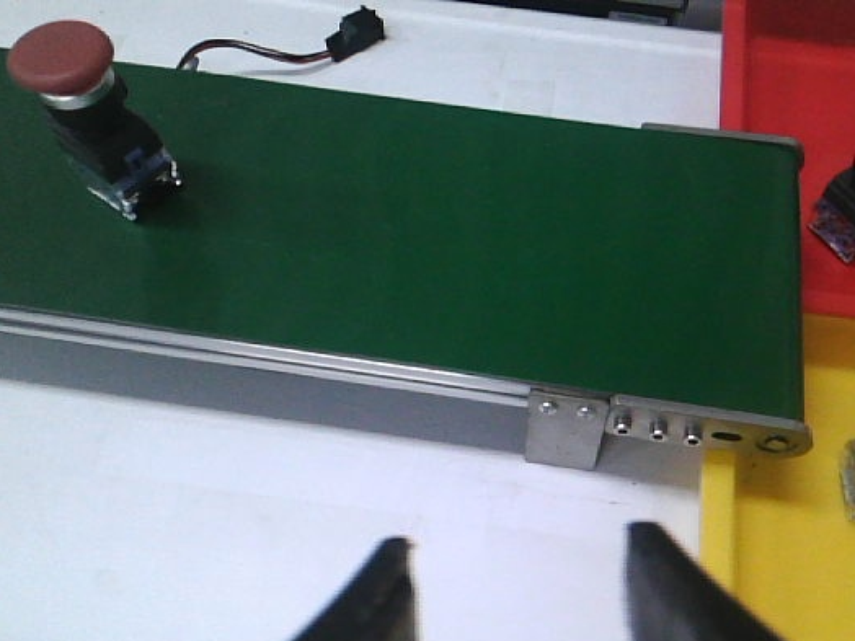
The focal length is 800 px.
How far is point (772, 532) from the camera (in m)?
0.361
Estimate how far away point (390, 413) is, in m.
0.398
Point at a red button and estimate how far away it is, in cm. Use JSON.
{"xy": [62, 57], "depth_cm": 30.5}
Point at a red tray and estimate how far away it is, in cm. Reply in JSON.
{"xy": [808, 64], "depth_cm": 52.0}
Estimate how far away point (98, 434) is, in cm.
39.0
